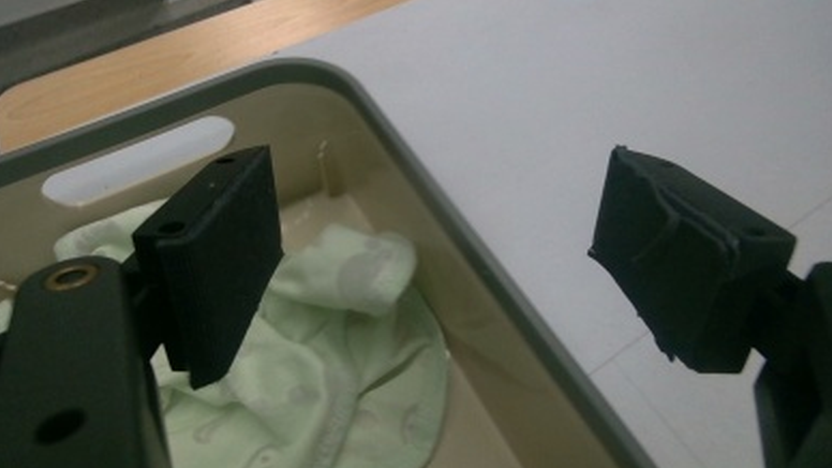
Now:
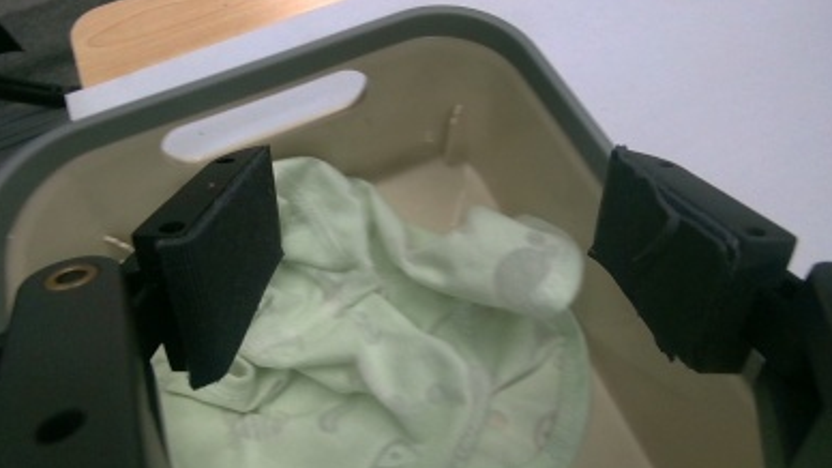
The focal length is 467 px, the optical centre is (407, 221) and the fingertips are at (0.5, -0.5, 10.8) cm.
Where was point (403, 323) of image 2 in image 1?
[270, 334]
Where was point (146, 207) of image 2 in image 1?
[33, 250]
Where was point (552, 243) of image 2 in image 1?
[386, 247]
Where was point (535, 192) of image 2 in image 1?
[391, 210]
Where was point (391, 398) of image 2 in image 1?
[255, 402]
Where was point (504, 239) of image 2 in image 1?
[346, 247]
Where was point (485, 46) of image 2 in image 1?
[331, 90]
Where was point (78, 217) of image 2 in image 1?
out of view
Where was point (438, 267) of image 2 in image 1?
[295, 279]
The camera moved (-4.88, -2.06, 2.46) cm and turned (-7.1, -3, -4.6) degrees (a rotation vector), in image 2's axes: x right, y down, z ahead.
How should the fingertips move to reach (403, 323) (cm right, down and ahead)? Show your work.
In image 1: (270, 334)
Lens distortion: small
With the camera's turn undone = (270, 334) rotated by (7.1, 3, 4.6) degrees = (293, 263)
Parallax in x = 293 - 403 = -110 px
Pixels from centre = 293 - 407 = -114 px
Depth = (focal length * move right - pixels from centre * move ahead) / parallax = (467 * (-4.88) - (-114) * 2.46) / (-110) = (-2278.96 - (-280.44)) / (-110) = -1998.52 / (-110) = 18.2 cm
Right of the camera = (x - centre x) * depth / focal length = (403 - 407) * 18.2 / 467 = -0.2 cm
Down from the camera = (y - centre y) * depth / focal length = (323 - 221) * 18.2 / 467 = 4.0 cm
From the fingertips = (right, down, depth) - fingertips = (-0.2, 4.0, 18.2) - (0.5, -0.5, 10.8) = (-0.7, 4.5, 7.4) cm
Is that point where the fingertips would close? no
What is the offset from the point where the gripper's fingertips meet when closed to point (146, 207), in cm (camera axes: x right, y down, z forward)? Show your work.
In image 1: (33, 250)
Lens distortion: small
With the camera's turn undone = (33, 250) rotated by (7.1, 3, 4.6) degrees = (71, 164)
Parallax in x = 71 - 146 = -75 px
Pixels from centre = 71 - 407 = -336 px
Depth = (focal length * move right - pixels from centre * move ahead) / parallax = (467 * (-4.88) - (-336) * 2.46) / (-75) = (-2278.96 - (-826.56)) / (-75) = -1452.4 / (-75) = 19.4 cm
Right of the camera = (x - centre x) * depth / focal length = (146 - 407) * 19.4 / 467 = -10.8 cm
Down from the camera = (y - centre y) * depth / focal length = (207 - 221) * 19.4 / 467 = -0.6 cm
From the fingertips = (right, down, depth) - fingertips = (-10.8, -0.6, 19.4) - (0.5, -0.5, 10.8) = (-11.3, -0.1, 8.6) cm
Is that point where the fingertips would close? no
